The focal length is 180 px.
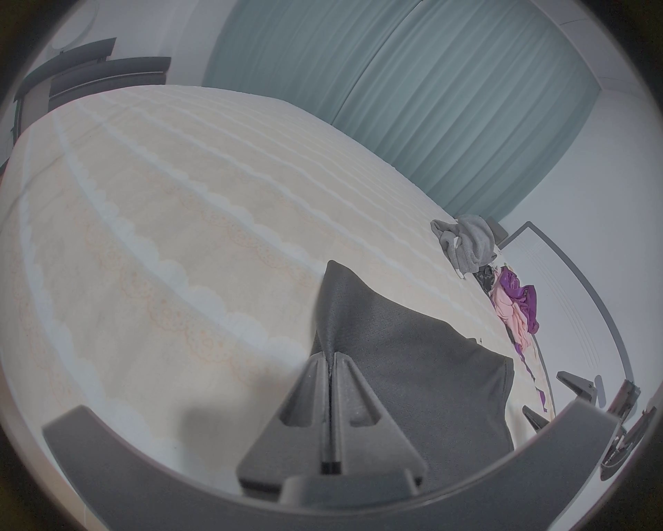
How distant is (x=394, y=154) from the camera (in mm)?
1254

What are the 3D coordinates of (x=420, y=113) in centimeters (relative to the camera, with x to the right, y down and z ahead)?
(66.8, -114.1, 100.0)

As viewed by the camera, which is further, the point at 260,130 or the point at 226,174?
the point at 260,130

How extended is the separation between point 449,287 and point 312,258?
0.264 metres

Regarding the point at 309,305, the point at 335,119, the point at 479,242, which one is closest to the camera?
the point at 309,305

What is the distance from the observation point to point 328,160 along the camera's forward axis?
0.364 meters

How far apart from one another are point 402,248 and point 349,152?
475 millimetres

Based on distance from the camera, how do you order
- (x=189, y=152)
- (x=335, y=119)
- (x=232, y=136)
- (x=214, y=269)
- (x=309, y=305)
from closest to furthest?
(x=214, y=269) < (x=309, y=305) < (x=189, y=152) < (x=232, y=136) < (x=335, y=119)

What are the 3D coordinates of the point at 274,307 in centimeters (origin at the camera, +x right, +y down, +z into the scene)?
(-3.7, 2.7, 11.2)

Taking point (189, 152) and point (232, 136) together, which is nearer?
point (189, 152)

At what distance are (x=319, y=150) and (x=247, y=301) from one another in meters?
0.409

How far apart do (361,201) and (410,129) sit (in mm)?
1345

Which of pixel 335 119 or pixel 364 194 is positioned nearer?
pixel 364 194

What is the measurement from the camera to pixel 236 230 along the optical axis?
0.435 feet

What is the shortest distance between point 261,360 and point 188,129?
33.1 centimetres

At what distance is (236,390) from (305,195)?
0.209 meters

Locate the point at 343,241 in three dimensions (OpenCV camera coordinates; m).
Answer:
(0.013, -0.027, 0.196)

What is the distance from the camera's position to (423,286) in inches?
9.14

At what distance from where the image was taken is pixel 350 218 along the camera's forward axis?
0.778 feet

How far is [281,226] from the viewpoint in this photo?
0.162 meters

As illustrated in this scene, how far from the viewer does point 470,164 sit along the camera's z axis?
1.088 metres

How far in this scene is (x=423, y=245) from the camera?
0.335 meters

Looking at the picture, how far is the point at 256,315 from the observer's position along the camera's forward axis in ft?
0.337
